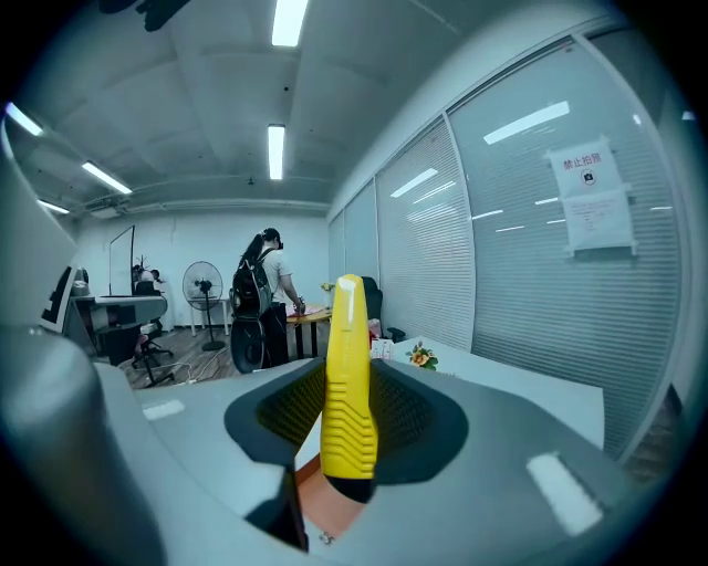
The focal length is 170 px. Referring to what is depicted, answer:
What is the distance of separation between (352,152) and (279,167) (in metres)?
1.145

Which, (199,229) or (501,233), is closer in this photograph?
(501,233)

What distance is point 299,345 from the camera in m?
1.741

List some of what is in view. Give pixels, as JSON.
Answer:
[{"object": "flat tan-brown box", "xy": [331, 506]}]

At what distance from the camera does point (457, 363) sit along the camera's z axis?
62.6 centimetres

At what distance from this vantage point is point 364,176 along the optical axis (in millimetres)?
1970

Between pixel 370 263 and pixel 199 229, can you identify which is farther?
pixel 199 229

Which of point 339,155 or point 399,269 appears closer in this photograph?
point 399,269

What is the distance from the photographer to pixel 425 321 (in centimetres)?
122.5

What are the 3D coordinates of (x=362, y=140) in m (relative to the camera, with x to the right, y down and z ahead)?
(0.130, -1.946, 1.950)

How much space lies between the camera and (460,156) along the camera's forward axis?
2.679 ft

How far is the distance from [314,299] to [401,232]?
2.602 m

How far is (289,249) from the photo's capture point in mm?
3424

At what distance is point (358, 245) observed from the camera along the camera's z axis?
2250mm

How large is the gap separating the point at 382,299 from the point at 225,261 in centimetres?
321.8

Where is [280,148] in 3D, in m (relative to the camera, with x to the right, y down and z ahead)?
(-0.902, -1.633, 1.674)

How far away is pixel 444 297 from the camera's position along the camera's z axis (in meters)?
1.059

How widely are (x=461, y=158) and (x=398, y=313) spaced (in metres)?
1.321
